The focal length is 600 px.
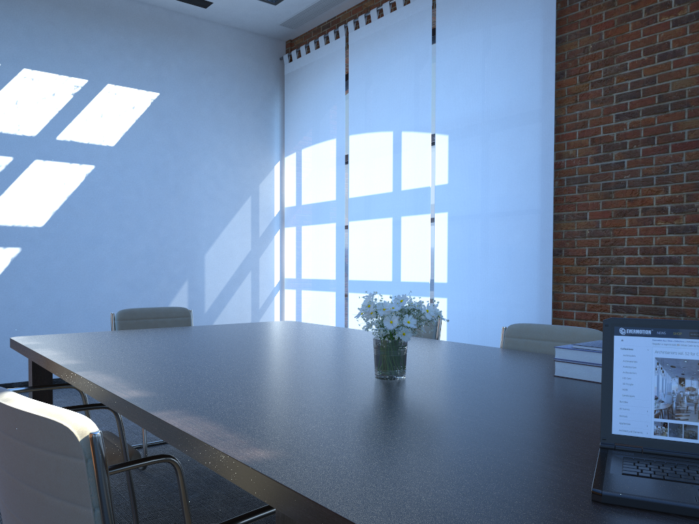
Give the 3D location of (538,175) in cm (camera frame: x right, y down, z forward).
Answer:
(143, -84, 458)

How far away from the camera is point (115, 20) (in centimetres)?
624

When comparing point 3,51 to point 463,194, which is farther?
point 3,51

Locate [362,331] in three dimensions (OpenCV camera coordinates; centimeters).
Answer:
(8, 28, 363)

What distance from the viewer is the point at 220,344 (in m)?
3.02

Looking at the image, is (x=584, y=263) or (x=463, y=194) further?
(x=463, y=194)

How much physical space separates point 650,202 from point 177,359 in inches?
126

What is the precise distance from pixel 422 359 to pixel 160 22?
561 centimetres

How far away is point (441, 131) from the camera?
536 cm

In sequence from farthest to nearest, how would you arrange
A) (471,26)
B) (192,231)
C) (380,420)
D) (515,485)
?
(192,231) > (471,26) > (380,420) > (515,485)

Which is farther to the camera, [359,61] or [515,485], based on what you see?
[359,61]

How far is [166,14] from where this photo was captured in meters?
6.58

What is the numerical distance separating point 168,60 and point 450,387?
232 inches

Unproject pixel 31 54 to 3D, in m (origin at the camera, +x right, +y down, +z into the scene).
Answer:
(-3.04, -2.21, 5.78)

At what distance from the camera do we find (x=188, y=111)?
22.1 feet

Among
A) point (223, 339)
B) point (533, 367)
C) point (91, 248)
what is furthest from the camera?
point (91, 248)

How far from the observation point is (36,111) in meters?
5.81

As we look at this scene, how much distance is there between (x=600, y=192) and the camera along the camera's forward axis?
428 centimetres

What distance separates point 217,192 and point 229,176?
256mm

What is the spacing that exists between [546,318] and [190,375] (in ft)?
10.4

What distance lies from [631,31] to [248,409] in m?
3.87

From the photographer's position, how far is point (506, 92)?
189 inches

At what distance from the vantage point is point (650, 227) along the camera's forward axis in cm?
400
